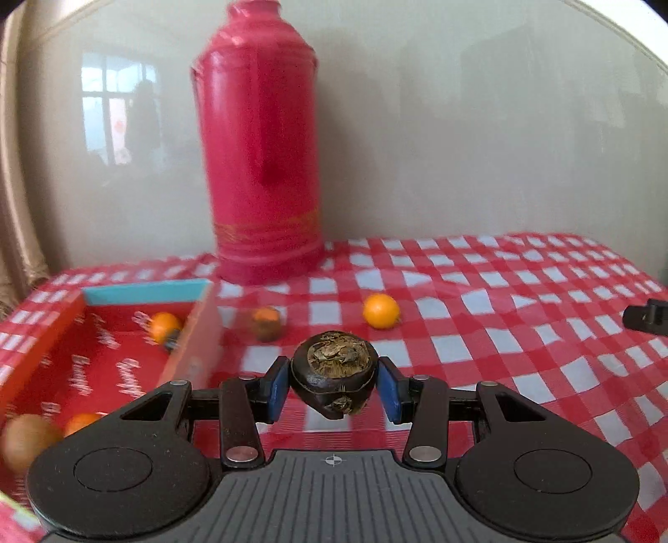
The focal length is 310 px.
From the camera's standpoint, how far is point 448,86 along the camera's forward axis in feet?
1.312

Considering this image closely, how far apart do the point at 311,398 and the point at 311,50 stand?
1.190ft

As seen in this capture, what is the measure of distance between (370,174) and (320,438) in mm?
399

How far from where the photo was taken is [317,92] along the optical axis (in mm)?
404

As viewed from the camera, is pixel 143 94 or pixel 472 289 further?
pixel 143 94

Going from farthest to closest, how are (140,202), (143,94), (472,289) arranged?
(140,202)
(143,94)
(472,289)

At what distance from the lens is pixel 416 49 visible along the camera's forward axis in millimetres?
370

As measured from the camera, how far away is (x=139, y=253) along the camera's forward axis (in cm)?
50.4

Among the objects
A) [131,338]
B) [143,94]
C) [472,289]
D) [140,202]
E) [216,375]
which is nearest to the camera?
[216,375]

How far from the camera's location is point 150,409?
3.05 inches

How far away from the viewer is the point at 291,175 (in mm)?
329

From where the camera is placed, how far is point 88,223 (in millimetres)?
466

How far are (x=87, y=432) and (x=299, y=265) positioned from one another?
33.3 centimetres

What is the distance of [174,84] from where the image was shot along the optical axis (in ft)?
1.226

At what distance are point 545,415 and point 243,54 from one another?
0.362 metres

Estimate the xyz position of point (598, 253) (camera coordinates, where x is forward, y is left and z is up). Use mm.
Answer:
(431, -500, 65)

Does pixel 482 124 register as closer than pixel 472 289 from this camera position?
No

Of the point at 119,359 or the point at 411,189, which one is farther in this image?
the point at 411,189

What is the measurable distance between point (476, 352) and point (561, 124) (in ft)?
1.671

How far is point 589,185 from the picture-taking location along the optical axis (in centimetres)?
47.1

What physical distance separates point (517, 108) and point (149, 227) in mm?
689

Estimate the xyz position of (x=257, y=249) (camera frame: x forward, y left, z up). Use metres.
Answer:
(0.354, 0.089, 0.044)

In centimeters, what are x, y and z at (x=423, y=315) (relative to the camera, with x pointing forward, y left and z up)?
(30.8, -9.1, -2.8)
